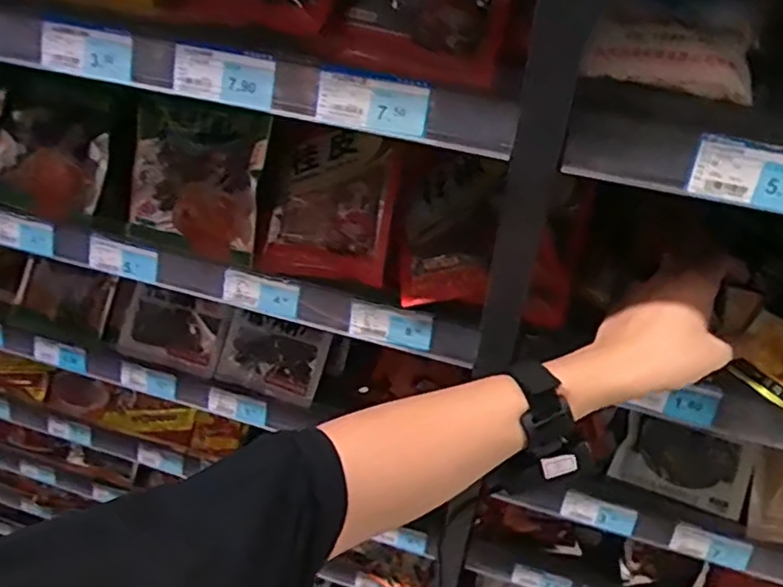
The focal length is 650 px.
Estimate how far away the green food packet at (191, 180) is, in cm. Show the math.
Opposite edges: (217, 105), (195, 255)
Actual size ≈ 14.4 cm
Size in the image = √((217 − 195)² + (255 − 105)²) = 152 px
Depth = focal length × actual size / size in the image = 650 × 14.4 / 152 = 61.6 cm
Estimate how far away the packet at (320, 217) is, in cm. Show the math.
Opposite edges: (340, 129), (316, 278)
Actual size ≈ 14.2 cm
Size in the image = √((340 − 316)² + (278 − 129)²) = 151 px
Depth = focal length × actual size / size in the image = 650 × 14.2 / 151 = 61.1 cm
